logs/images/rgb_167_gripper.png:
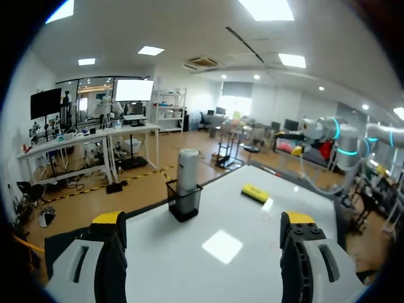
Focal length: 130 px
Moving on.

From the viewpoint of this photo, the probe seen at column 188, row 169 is 0.31 metres away.
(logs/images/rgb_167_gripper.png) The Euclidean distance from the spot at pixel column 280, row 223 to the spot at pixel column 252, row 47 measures 3.22 metres.
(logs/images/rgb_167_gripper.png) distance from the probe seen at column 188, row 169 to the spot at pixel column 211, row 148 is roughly 3.43 metres
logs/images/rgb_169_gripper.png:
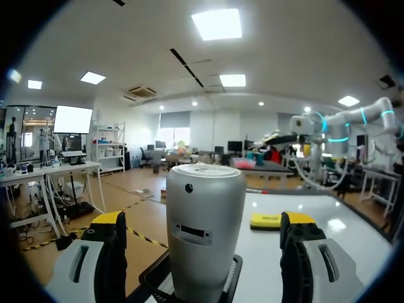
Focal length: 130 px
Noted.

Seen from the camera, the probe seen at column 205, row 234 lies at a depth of 0.06 metres.
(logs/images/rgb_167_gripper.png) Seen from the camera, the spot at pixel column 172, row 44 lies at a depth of 2.26 metres.
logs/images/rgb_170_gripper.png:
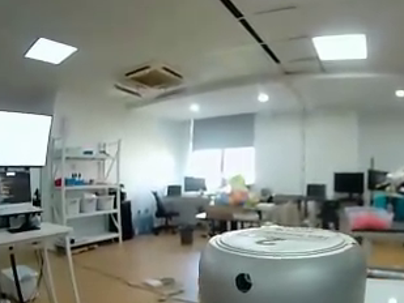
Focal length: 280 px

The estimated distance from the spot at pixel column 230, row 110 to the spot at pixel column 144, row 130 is 1.84 metres.
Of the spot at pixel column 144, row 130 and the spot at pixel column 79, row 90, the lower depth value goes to the spot at pixel column 79, row 90.
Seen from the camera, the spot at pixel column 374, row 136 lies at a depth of 4.38 metres.
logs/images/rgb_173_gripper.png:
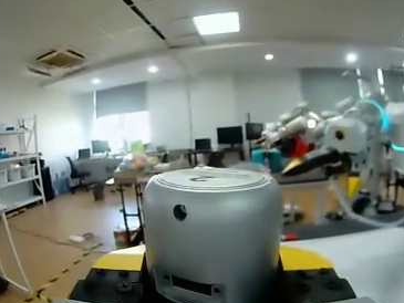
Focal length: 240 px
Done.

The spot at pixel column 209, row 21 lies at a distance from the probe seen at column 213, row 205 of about 3.28 metres.
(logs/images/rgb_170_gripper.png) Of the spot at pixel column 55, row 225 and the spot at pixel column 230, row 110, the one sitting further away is the spot at pixel column 230, row 110.
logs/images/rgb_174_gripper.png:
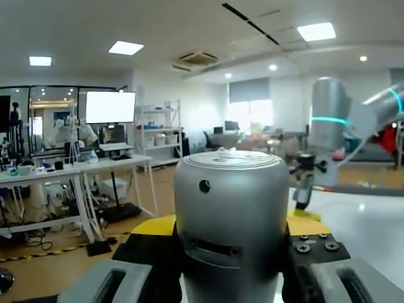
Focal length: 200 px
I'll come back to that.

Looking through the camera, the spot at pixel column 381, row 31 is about 1.70 metres away.
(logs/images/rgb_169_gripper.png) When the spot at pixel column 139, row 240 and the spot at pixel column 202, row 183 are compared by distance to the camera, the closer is the spot at pixel column 202, row 183.
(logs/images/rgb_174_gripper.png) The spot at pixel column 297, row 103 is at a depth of 4.81 metres.
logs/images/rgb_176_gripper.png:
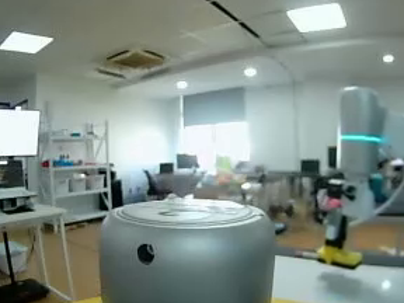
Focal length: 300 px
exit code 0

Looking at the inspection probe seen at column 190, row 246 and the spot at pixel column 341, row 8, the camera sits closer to the inspection probe seen at column 190, row 246.
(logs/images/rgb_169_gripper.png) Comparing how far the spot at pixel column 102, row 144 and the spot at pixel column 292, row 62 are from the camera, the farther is the spot at pixel column 102, row 144.
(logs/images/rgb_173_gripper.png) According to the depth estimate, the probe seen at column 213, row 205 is 0.07 metres from the camera.
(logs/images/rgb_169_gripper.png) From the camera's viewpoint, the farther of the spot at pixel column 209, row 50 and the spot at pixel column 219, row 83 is the spot at pixel column 219, row 83.
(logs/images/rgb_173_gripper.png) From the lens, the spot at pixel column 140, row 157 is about 2.14 metres away.
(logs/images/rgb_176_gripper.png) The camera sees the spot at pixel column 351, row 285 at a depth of 0.57 metres.
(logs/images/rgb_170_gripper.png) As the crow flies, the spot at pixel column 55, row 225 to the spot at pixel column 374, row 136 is 5.01 metres.
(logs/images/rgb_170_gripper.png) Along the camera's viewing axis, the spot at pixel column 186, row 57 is 3.57 metres out.
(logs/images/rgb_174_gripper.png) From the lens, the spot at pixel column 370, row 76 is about 3.31 metres away.
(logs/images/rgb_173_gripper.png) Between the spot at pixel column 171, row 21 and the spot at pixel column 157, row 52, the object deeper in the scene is the spot at pixel column 157, row 52.
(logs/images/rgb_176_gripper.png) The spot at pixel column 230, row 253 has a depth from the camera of 0.07 metres.
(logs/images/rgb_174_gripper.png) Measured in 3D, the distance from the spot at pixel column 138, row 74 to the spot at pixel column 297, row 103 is 4.44 metres.
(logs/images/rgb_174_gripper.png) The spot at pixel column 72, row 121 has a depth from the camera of 2.28 metres.
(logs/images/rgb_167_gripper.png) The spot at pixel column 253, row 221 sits 0.37 metres from the camera.
